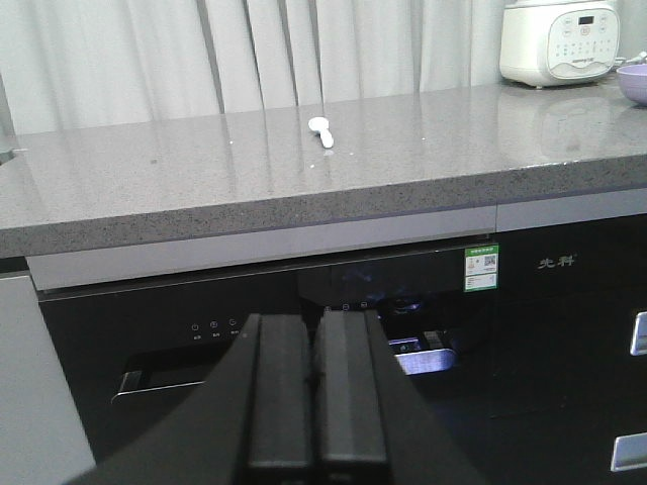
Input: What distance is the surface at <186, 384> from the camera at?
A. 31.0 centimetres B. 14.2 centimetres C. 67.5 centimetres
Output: C.
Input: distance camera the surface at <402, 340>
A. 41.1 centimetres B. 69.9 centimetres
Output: B.
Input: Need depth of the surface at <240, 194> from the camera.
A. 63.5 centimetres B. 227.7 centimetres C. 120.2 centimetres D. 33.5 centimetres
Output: A.
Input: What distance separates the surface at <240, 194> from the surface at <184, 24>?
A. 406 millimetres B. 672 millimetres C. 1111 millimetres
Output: B.
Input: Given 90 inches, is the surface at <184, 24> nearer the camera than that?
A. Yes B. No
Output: A.
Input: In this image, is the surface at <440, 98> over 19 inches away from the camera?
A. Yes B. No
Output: A.
